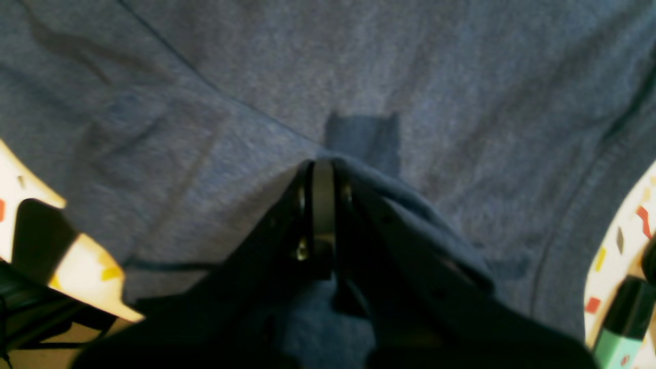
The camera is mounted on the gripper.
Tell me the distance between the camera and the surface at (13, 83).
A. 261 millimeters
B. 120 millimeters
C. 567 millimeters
B
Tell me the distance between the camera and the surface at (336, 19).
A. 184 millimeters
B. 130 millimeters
B
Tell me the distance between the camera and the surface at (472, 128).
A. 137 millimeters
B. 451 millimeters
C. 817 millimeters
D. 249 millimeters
A
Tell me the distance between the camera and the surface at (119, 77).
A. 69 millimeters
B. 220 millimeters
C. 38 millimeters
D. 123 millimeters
D
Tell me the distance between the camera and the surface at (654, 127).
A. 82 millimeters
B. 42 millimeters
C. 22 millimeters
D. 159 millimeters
D
